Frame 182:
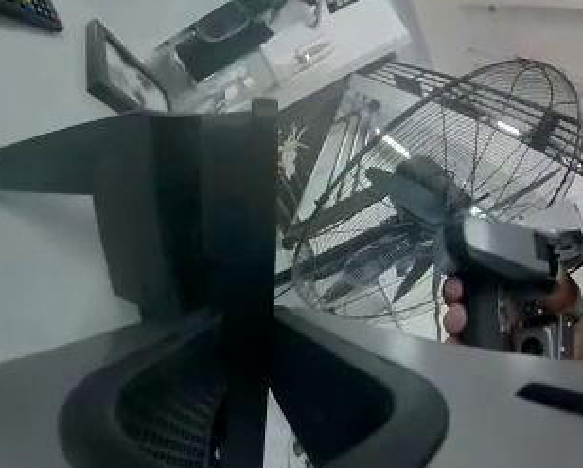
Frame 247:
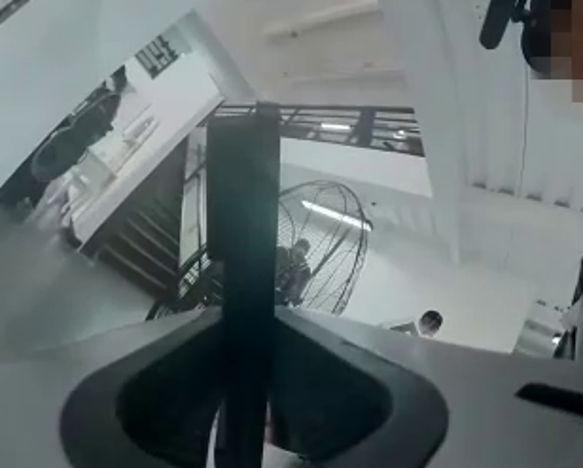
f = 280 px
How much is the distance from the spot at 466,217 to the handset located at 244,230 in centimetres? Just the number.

301

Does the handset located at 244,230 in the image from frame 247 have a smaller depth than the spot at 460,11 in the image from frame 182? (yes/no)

yes

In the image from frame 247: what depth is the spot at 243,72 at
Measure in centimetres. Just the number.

463

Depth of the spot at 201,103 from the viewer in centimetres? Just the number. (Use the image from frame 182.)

234

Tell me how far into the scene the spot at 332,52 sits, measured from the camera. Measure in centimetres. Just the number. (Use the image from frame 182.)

242

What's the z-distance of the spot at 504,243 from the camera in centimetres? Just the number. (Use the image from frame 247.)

263

